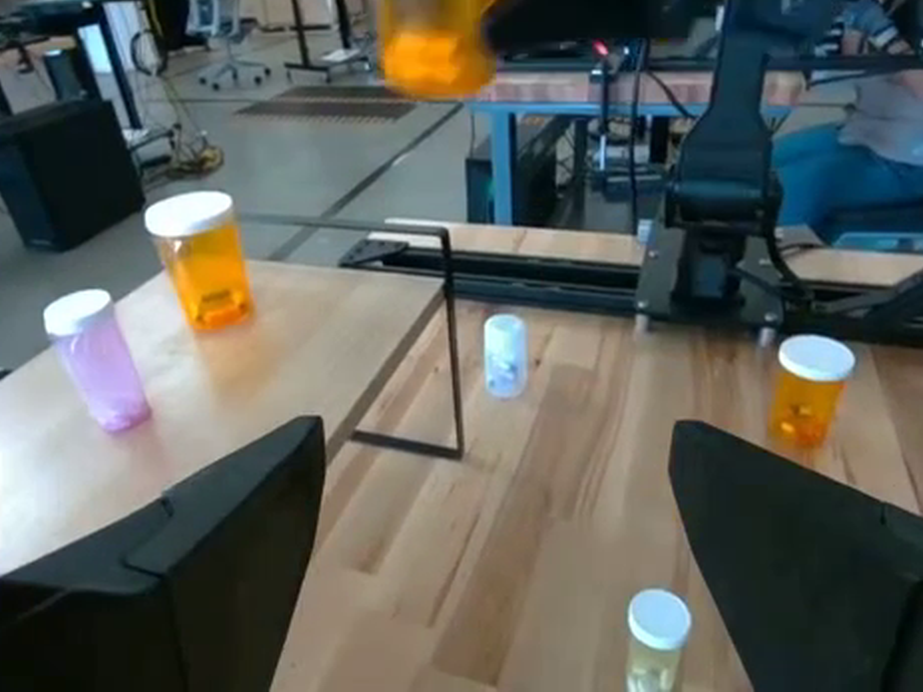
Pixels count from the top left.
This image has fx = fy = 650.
Question: The pink bottle seen at (82, 330) is fixed in place; which horizontal direction should the white cap seen at (814, 355) be shifted to reach it?
Answer: left

Question: hey, quick one: if someone slid the white cap seen at (814, 355) over to the pink bottle seen at (82, 330), would it be getting closer to the camera or farther from it?
Answer: closer

